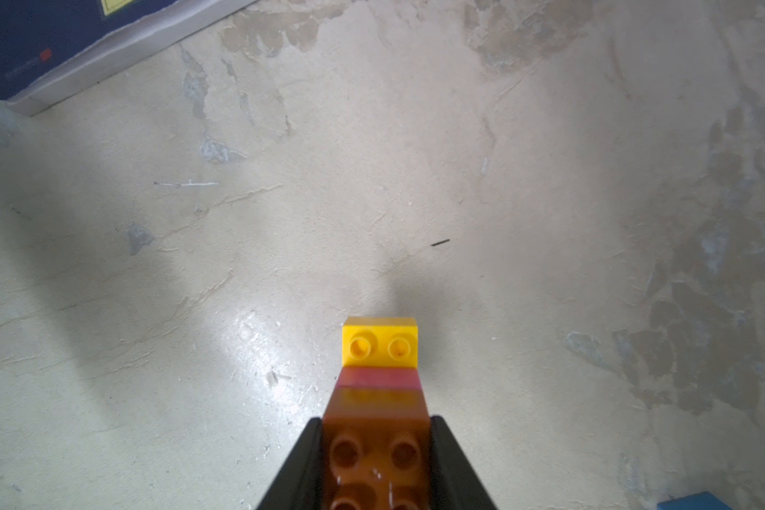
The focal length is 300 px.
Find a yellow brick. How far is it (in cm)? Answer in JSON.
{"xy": [380, 341], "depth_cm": 12.9}
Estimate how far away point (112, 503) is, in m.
0.196
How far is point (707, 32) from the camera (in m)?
0.176
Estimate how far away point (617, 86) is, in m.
0.179
